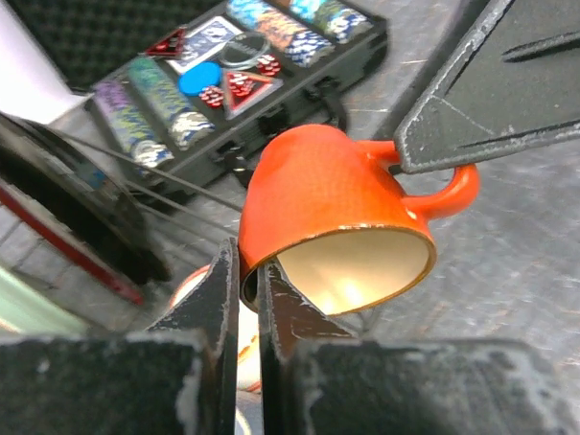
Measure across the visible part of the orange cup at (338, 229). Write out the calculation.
Physical span ≈ 6.3 cm
Endpoints: (243, 206), (436, 254)
Apparent span = √((436 − 243)² + (254 − 206)²) = 199 px
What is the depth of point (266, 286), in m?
0.11
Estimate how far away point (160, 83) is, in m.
0.48
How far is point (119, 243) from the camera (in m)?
0.28
